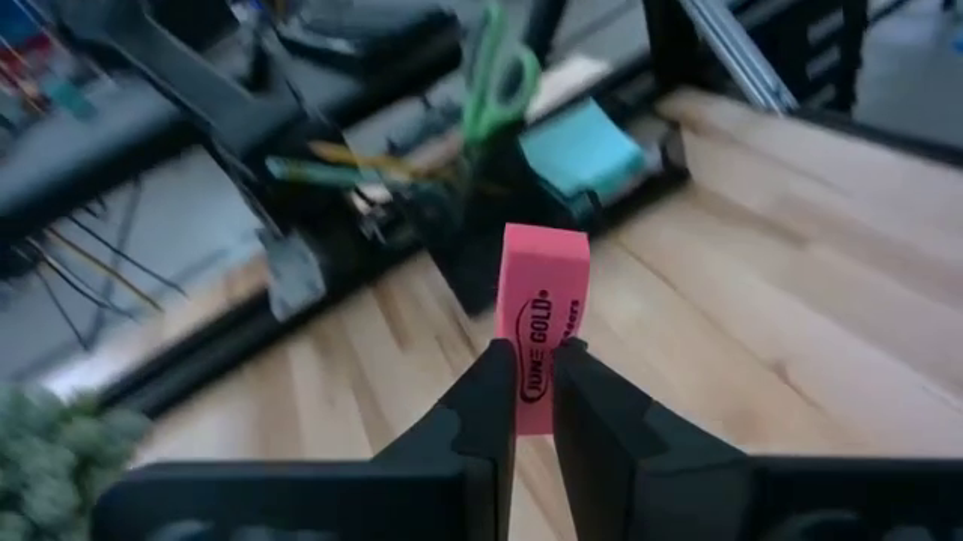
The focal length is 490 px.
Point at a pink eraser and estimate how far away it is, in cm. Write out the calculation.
Position in the image: (540, 322)
Endpoints: (526, 434), (550, 228)
Span in pixels = sqrt((550 - 526)^2 + (434 - 228)^2) = 207 px
Actual span: about 4.5 cm
Depth = focal length * actual span / span in pixels = 490 * 4.5 / 207 = 10.7 cm
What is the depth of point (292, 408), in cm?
37.1
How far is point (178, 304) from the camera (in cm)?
54.0
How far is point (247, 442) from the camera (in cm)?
36.3
